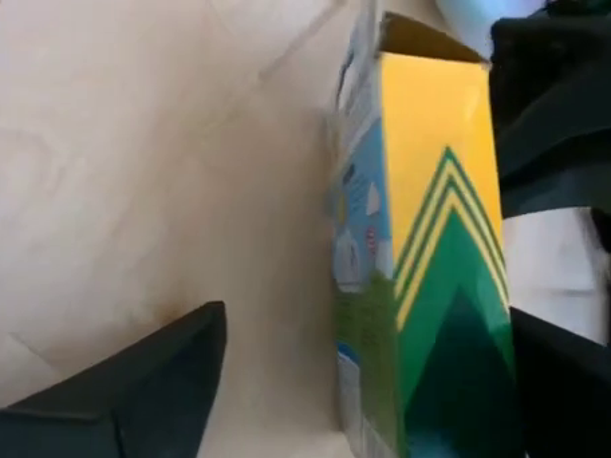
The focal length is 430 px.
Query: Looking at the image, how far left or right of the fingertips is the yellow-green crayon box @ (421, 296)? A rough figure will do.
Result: Right 1 cm
